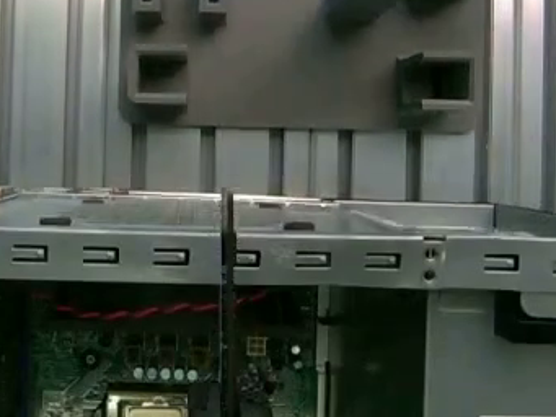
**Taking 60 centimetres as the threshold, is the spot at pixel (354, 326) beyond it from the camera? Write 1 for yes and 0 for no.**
0

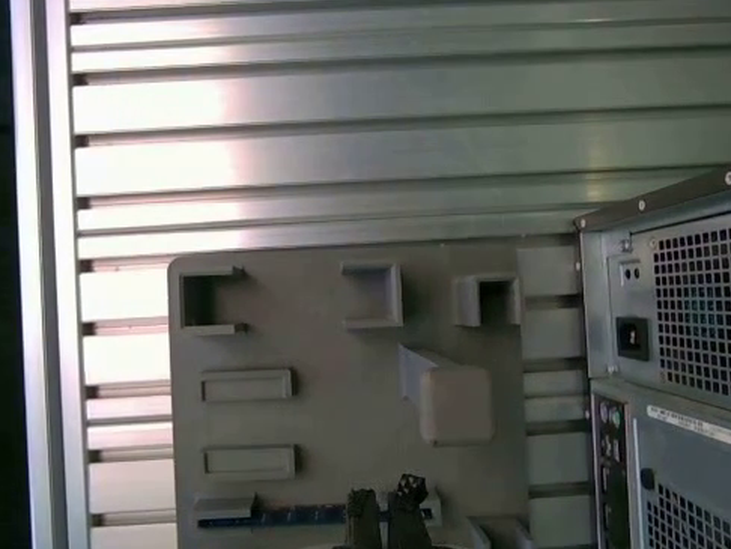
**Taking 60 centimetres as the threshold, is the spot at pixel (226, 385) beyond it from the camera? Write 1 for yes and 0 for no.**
0

